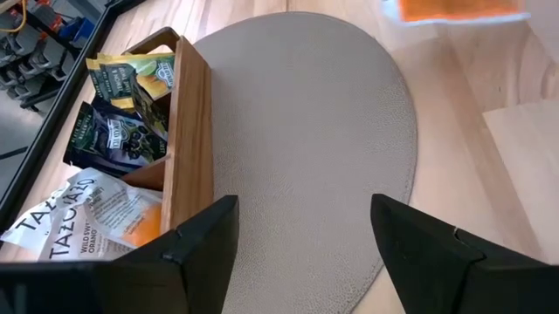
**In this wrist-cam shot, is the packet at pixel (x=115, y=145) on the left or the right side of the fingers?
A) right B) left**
B

